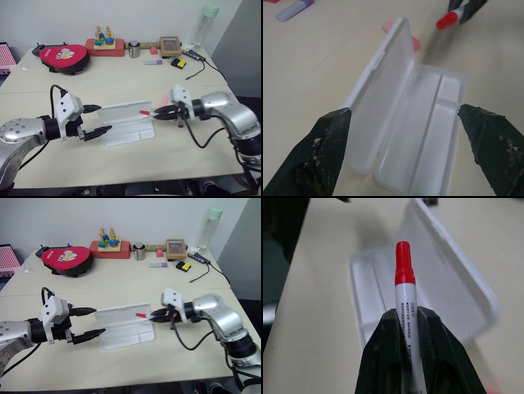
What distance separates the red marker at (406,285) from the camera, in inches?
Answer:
Around 3.8 inches.
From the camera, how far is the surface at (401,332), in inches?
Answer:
Around 3.3 inches.
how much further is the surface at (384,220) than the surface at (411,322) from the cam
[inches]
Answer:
Around 9.8 inches.
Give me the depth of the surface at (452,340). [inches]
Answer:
Around 2.6 inches.
